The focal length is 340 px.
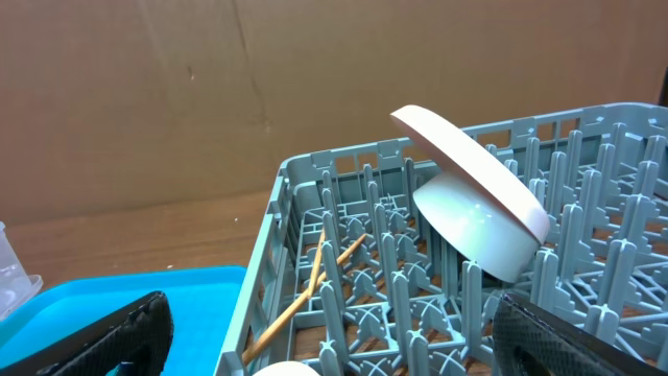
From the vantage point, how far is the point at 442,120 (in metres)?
0.277

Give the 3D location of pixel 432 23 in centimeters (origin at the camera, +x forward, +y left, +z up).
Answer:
(51.3, -15.5, 24.9)

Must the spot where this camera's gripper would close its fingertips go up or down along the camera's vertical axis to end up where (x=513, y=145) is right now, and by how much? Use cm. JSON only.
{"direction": "up", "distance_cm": 9.1}

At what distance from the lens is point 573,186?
437mm

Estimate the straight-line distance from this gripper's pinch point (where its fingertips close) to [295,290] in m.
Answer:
0.279

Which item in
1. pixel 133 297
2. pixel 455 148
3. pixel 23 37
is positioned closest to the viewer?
pixel 455 148

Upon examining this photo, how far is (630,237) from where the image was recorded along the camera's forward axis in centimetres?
28.8

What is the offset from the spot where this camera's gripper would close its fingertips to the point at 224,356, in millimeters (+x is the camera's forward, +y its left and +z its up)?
(98, 61, -63)

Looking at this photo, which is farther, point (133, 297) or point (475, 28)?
point (475, 28)

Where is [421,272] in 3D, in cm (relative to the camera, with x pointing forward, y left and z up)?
(33.1, -8.8, -8.3)

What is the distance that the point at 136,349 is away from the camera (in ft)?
0.259

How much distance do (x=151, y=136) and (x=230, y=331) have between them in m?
0.511

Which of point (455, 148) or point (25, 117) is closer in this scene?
point (455, 148)

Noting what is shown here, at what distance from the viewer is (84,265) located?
50.6 cm

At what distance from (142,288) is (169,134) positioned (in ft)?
0.957

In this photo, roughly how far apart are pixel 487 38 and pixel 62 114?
0.731 meters

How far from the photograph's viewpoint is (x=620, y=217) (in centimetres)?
37.7

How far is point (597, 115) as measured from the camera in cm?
45.2

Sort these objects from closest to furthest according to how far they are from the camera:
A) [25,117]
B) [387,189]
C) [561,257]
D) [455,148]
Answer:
1. [455,148]
2. [561,257]
3. [387,189]
4. [25,117]

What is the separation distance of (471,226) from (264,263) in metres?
0.167

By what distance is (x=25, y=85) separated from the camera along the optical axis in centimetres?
57.4

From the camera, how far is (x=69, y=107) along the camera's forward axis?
1.929 feet

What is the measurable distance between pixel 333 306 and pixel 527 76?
0.508 m

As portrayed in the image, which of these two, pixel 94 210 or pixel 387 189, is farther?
pixel 94 210

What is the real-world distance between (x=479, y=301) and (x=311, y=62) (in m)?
0.434

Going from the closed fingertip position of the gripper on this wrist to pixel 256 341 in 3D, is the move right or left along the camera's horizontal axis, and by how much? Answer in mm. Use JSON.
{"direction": "left", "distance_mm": 51}

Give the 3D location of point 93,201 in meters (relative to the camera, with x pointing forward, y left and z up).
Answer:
(0.671, 0.475, -0.029)
